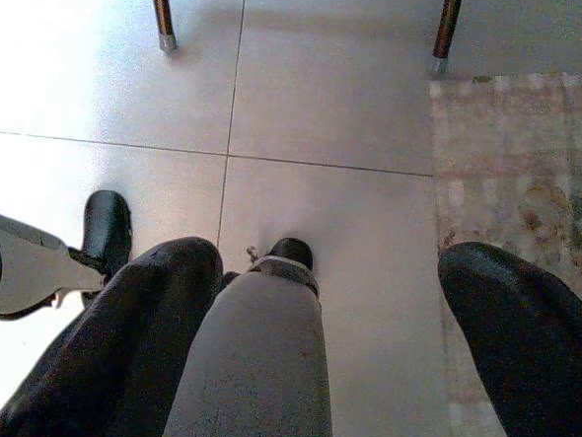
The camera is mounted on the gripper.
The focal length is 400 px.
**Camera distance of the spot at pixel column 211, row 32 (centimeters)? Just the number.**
60.3

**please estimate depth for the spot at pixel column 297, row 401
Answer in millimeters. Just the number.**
122

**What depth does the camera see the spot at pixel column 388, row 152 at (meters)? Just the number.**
0.604

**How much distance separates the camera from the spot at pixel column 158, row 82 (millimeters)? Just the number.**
611

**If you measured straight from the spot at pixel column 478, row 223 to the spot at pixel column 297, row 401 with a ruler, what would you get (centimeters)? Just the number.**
56.4

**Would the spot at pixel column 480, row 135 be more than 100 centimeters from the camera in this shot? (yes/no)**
no

